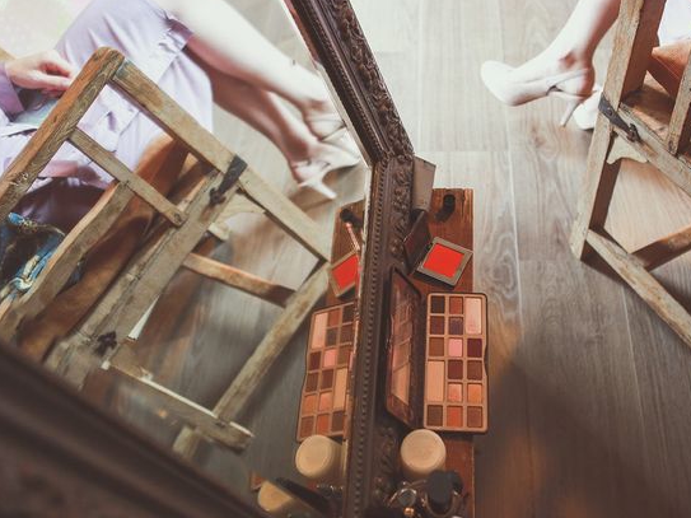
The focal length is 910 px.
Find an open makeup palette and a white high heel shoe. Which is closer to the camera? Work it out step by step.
Open makeup palette: at (438, 359), depth ≈ 115.4 cm
White high heel shoe: at (531, 87), depth ≈ 177.7 cm
Comparison: 115.4 < 177.7
Answer: open makeup palette
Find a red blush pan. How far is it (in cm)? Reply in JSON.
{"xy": [444, 261], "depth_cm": 123.7}
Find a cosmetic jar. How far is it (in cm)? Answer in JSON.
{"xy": [421, 455], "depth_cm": 105.5}
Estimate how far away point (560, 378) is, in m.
1.494
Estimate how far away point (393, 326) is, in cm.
110.7
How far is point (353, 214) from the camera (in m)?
1.256
